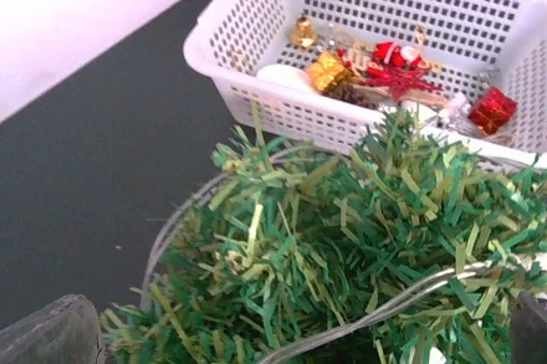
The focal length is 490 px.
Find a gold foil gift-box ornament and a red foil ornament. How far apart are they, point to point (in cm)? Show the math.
Gold foil gift-box ornament: pixel (326, 71), depth: about 51.4 cm
Red foil ornament: pixel (492, 111), depth: about 50.1 cm
Difference across the image: about 17.5 cm
Depth difference = 51.4 - 50.1 = 1.3 cm
Total distance = sqrt(difference across the image^2 + depth difference^2) = sqrt(17.5^2 + 1.3^2) = 17.5 cm
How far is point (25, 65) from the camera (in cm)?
50.1
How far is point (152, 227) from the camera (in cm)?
44.0
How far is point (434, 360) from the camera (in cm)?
14.5
